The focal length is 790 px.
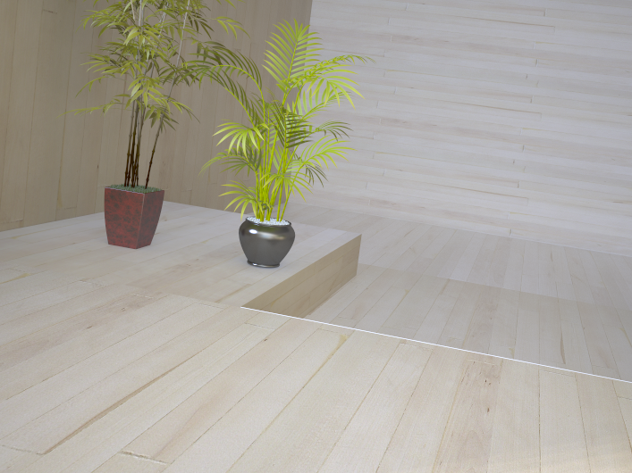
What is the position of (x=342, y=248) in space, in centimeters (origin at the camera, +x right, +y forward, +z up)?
(15, 445, -7)

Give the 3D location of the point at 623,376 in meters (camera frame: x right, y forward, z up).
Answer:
(1.38, 3.54, -0.63)

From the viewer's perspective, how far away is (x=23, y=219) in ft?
12.7

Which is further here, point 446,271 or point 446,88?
point 446,88

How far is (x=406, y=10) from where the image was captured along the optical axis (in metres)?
7.39

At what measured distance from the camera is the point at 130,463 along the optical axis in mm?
1675

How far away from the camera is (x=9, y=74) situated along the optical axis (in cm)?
356

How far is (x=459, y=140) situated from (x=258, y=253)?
14.1 ft

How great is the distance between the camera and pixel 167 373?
86.4 inches

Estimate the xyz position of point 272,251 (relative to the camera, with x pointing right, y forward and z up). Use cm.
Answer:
(-19, 356, -6)

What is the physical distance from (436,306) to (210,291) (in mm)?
1699

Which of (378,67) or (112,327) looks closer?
(112,327)

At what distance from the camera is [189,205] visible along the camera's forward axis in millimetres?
5166

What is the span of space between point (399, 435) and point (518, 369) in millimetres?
778

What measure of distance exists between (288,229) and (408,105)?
423cm

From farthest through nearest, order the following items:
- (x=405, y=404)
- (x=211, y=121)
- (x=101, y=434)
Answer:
(x=211, y=121), (x=405, y=404), (x=101, y=434)

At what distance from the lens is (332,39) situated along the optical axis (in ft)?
25.0

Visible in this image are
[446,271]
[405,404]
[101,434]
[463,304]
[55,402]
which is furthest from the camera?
[446,271]

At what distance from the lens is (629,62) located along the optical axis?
6911 mm

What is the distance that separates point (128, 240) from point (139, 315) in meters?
1.06

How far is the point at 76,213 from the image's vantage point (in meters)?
4.29

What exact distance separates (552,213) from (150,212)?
4647mm

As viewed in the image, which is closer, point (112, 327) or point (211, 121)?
point (112, 327)
